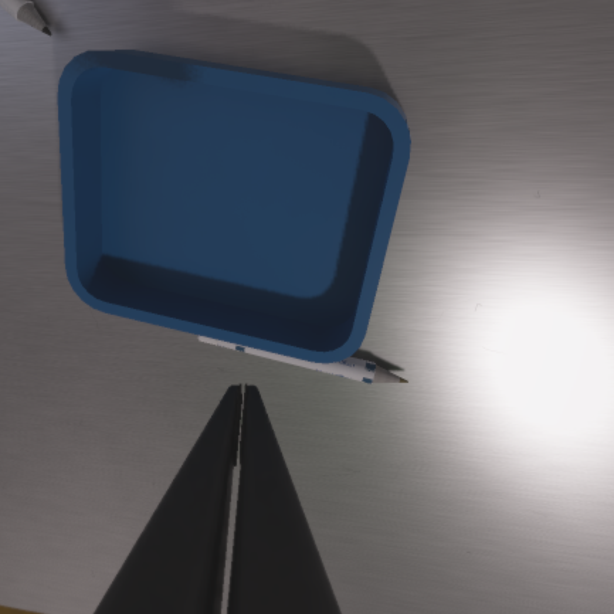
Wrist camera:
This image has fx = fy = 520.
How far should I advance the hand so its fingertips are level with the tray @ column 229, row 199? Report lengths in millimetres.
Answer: 127 millimetres
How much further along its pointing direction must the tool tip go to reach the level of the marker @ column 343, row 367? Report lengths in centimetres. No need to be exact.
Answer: 9 centimetres
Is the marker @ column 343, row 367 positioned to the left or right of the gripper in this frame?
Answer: right
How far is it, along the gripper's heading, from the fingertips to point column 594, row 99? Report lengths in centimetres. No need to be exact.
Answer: 11 centimetres
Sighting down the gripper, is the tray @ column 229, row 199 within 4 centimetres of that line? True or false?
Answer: true
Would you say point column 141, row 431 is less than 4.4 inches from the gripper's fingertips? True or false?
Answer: false
